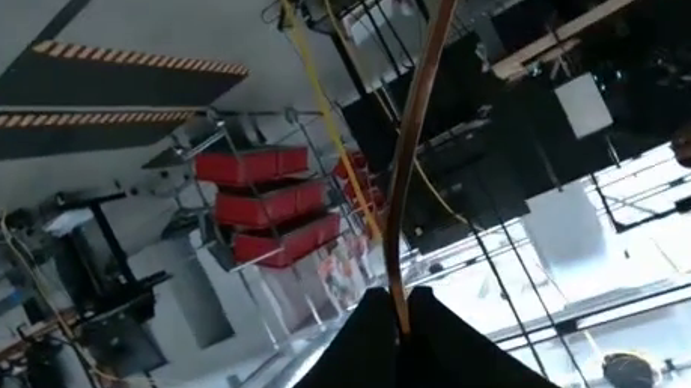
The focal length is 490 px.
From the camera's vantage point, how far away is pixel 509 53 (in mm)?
2225

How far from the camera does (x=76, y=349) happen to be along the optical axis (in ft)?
12.57

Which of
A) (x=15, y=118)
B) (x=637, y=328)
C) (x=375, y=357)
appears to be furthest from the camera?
(x=637, y=328)

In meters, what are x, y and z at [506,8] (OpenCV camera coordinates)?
(0.770, -0.885, 2.368)

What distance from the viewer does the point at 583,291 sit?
9.962ft

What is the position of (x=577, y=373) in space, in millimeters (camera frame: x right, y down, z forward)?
(1591, 1234, 3246)

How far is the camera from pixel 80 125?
274.4cm

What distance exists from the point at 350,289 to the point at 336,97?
171.8 centimetres

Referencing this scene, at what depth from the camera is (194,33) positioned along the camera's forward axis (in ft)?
7.82

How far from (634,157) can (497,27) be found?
47.52 inches

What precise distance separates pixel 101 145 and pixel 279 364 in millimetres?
2752

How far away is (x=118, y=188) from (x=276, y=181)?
1.47 m

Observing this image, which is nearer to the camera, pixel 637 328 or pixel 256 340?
pixel 637 328

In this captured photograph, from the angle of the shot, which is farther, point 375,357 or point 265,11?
point 265,11

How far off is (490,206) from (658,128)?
43.95 inches

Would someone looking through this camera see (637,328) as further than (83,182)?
No

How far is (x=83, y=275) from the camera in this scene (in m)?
4.05

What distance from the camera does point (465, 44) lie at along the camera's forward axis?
264.3 centimetres

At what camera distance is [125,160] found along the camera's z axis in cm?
363.9

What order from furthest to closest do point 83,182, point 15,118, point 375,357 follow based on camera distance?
1. point 83,182
2. point 15,118
3. point 375,357

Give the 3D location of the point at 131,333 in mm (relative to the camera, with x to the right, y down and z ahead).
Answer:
(-1650, 1076, 3683)

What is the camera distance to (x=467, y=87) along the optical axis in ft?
8.85

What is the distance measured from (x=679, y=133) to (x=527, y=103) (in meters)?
0.86
